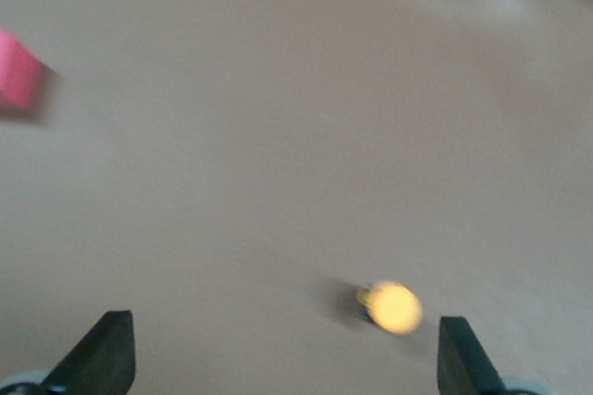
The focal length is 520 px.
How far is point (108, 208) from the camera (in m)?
0.516
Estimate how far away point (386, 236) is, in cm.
52.6
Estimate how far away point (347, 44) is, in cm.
58.6
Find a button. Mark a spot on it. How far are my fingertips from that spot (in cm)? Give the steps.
Where the fingertips would meet: pixel (286, 344), depth ≈ 16.4 cm
Button: pixel (390, 307), depth ≈ 41.2 cm
Ahead = object depth - fingertip depth = 41.2 - 16.4 = 24.8 cm
Right of the fingertips ≈ 6.7 cm
Down from the fingertips ≈ 6.5 cm
Total distance = √(ahead² + right² + down²) = √(24.8² + 6.7² + 6.5²) = 26.5 cm
